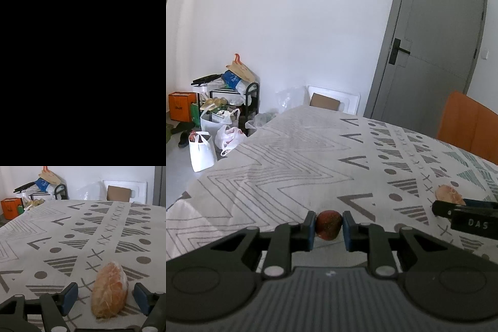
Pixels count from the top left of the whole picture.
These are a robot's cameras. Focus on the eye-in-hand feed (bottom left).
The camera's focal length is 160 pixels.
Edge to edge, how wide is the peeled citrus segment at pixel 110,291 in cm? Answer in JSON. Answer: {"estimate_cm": 3.4}
